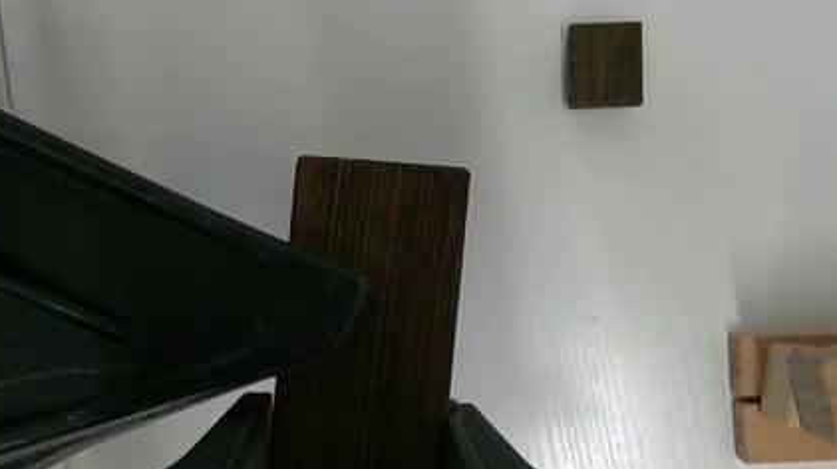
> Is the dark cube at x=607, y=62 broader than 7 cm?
No
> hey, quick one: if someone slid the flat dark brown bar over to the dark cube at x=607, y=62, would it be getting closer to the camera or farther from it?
farther
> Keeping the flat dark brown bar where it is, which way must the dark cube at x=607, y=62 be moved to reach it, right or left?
left
